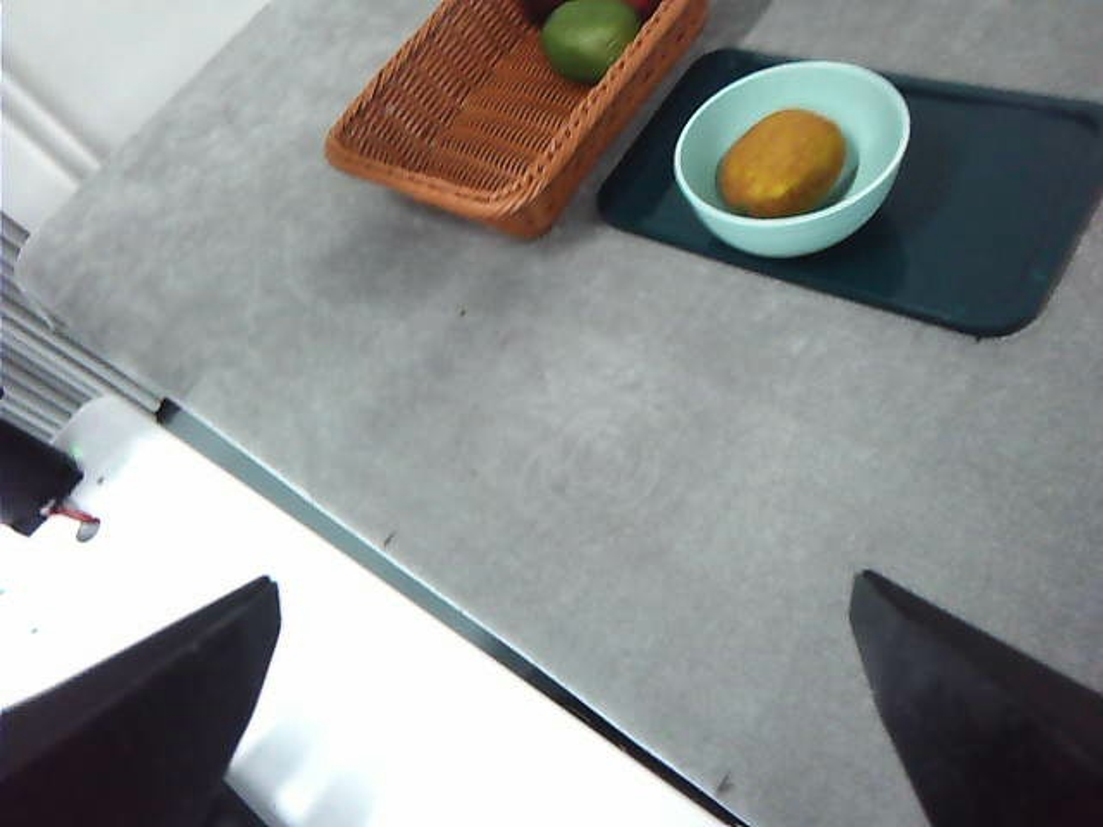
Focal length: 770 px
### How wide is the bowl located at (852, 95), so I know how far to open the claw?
5 in

